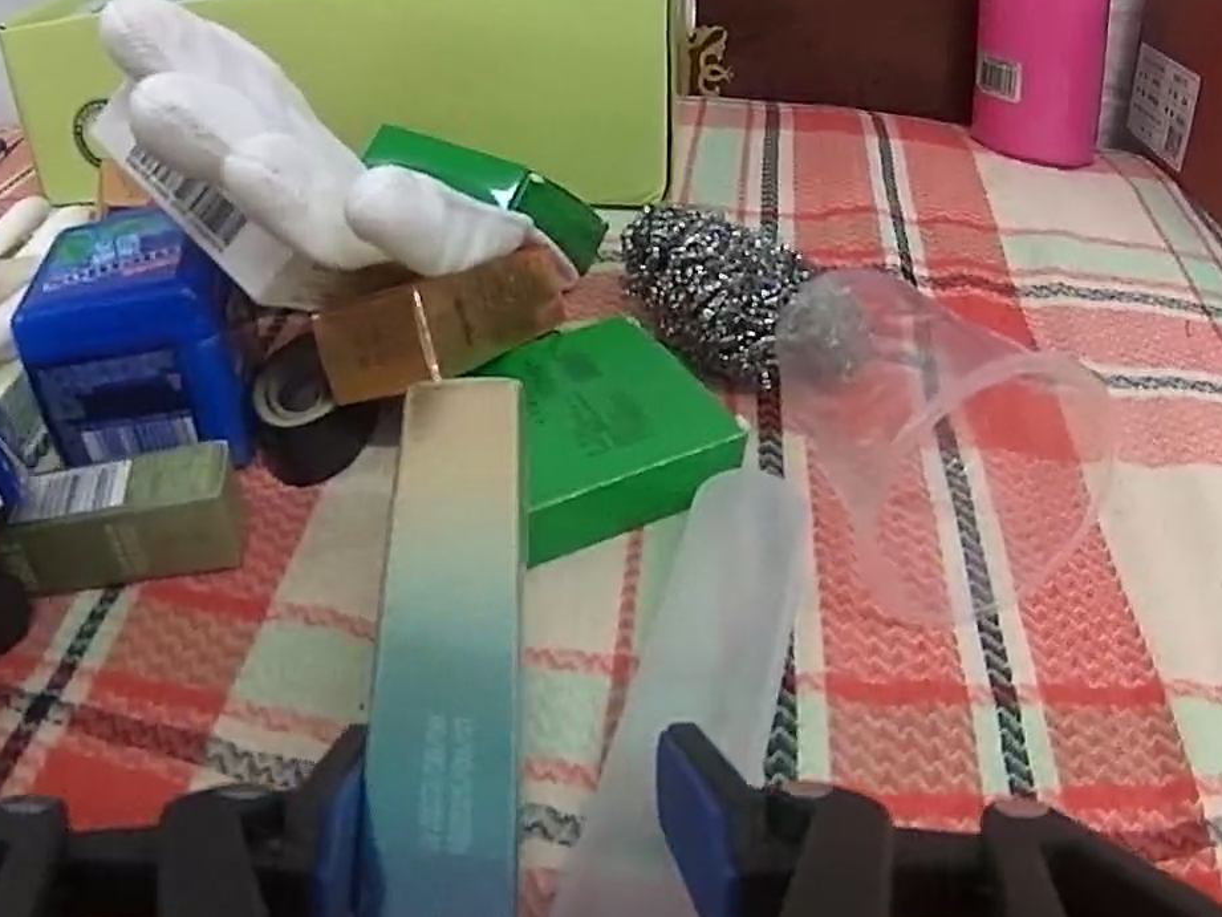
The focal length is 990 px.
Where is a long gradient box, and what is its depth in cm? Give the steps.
Pixel: (446, 693)
Opposite edges: (371, 695), (520, 698)
Apparent size = √((520 − 371)² + (698 − 695)²) = 149 px
Physical size ≈ 2.1 cm
Depth = focal length × physical size / apparent size = 990 × 2.1 / 149 = 14.0 cm
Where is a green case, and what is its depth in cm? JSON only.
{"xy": [622, 435], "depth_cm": 23.2}
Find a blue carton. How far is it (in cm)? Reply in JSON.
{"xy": [121, 321], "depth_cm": 21.9}
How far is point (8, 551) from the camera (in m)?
0.211
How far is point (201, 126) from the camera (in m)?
0.172
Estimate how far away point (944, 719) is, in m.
0.187
